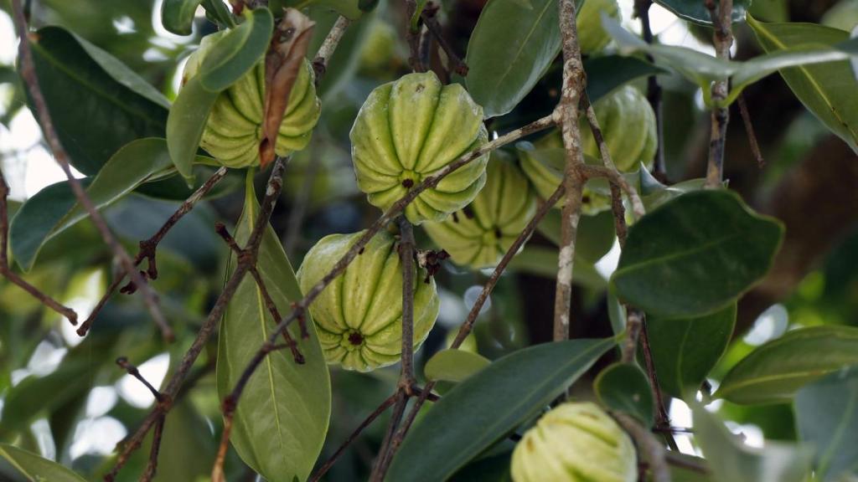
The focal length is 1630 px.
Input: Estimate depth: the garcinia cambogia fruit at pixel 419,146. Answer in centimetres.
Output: approx. 68.3 cm
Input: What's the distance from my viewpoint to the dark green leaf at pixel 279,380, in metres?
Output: approx. 0.672 m
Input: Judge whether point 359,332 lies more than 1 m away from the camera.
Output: nope
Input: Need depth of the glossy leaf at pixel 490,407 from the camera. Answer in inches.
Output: approx. 22.5 in
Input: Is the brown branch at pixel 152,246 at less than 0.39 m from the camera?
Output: nope
